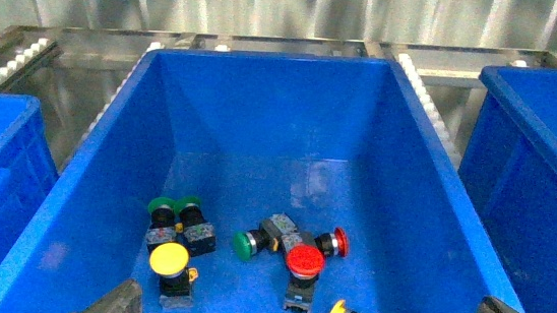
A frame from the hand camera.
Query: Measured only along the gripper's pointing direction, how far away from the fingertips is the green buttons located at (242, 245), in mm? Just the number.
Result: 338
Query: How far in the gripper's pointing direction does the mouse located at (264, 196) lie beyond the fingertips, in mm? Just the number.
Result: Mouse not found
